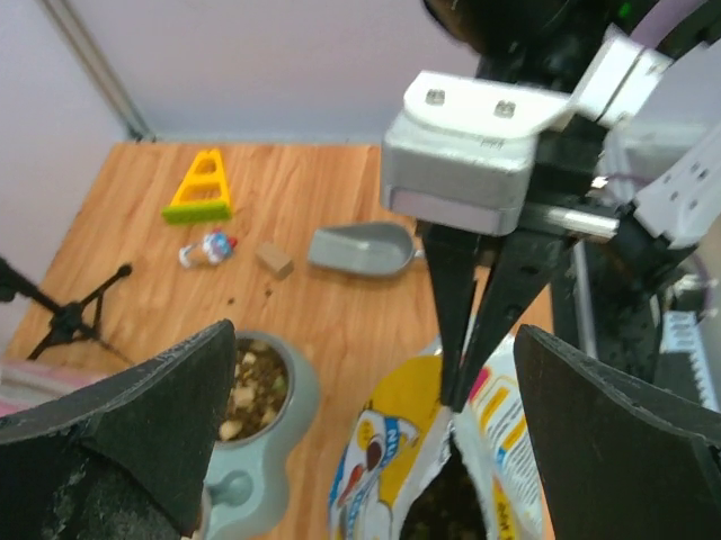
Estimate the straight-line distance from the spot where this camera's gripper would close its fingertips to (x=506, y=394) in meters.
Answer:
0.224

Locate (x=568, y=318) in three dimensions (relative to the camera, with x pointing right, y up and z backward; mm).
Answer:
(257, -61, -590)

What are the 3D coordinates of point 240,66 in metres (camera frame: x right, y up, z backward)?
(-0.184, 0.313, -0.758)

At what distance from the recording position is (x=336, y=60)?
0.729 metres

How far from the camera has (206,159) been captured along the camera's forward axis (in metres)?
0.781

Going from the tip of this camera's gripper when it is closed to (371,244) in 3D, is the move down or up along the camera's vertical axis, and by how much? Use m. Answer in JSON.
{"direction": "up", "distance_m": 0.053}

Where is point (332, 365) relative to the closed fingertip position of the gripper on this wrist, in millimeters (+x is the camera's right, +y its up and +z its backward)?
(-37, -96, -440)

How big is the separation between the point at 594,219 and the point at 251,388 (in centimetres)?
43.6

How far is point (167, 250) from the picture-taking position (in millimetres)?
713

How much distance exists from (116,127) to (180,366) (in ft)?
2.895

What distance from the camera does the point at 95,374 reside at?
53.8 cm

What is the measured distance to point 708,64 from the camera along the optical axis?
0.655 meters

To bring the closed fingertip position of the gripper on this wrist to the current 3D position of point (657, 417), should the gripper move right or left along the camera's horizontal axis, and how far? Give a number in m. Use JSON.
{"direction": "right", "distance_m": 0.045}

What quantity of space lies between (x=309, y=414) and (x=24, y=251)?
0.466 m

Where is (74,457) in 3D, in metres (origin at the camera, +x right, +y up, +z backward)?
(-0.040, -0.027, -0.070)

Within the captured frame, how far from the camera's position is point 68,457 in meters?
0.068

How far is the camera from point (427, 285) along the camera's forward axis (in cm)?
63.3

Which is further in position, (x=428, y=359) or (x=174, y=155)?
(x=174, y=155)

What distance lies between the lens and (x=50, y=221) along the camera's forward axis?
28.45 inches

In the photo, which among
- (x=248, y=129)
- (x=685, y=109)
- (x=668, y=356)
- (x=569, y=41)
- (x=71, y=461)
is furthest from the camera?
(x=248, y=129)

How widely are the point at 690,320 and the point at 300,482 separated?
492 mm

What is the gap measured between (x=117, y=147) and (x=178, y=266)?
294mm

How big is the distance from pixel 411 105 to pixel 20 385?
45.2 cm

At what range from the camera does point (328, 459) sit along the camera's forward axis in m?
0.532

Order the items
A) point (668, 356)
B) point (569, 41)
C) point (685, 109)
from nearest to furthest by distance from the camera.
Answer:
1. point (569, 41)
2. point (668, 356)
3. point (685, 109)

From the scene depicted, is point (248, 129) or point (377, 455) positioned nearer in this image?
point (377, 455)

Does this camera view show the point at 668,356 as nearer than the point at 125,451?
No
